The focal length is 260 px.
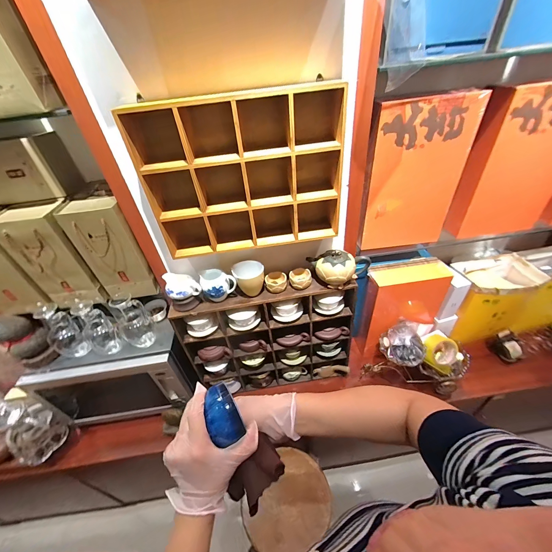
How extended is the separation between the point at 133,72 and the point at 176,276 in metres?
0.422

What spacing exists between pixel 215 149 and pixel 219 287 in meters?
0.316

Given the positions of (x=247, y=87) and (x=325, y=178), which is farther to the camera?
(x=325, y=178)

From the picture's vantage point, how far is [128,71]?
0.463 m

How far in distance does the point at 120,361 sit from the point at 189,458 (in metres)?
0.624

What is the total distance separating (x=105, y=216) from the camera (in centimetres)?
58.3

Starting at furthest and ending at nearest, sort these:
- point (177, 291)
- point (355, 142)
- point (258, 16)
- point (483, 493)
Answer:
point (177, 291)
point (355, 142)
point (258, 16)
point (483, 493)

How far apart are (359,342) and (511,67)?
0.919 meters

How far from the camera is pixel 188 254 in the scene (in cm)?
61.8

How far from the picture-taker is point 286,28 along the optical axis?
459 millimetres

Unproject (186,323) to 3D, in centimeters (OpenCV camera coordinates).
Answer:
(-25.2, 13.5, 72.5)

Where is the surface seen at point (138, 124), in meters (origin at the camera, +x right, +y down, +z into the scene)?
(-0.269, -0.293, 0.512)

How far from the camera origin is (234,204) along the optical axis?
0.568 m

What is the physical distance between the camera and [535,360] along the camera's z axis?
890 millimetres

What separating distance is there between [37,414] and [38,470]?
0.220 meters

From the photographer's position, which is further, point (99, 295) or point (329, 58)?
point (99, 295)

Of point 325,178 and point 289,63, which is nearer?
point 289,63

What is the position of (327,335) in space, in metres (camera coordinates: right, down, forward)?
(0.166, 0.195, 0.829)

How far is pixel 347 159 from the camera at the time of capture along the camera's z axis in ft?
1.973

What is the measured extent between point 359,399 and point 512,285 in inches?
34.58

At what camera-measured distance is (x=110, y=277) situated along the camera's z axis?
697 millimetres

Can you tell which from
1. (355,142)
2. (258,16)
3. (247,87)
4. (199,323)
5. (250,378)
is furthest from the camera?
(250,378)

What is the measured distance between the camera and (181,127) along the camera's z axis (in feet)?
1.506
